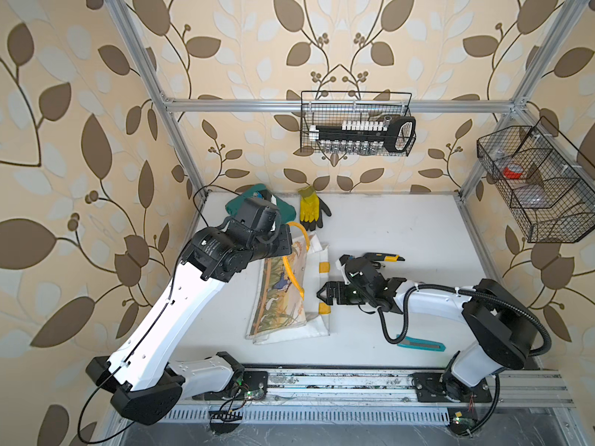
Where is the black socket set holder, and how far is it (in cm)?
(396, 133), 84.8 cm
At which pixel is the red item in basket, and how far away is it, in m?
(513, 171), 0.819 m
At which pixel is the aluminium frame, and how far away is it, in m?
(593, 197), 0.645 m
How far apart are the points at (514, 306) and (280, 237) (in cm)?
43.0
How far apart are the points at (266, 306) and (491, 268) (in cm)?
84.6
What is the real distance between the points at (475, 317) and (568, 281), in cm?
52.1
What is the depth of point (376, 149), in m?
0.89
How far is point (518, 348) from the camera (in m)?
0.44
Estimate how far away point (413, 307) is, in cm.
60.4
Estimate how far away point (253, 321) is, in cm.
85.7
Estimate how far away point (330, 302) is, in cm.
78.5
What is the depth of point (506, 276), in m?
1.00
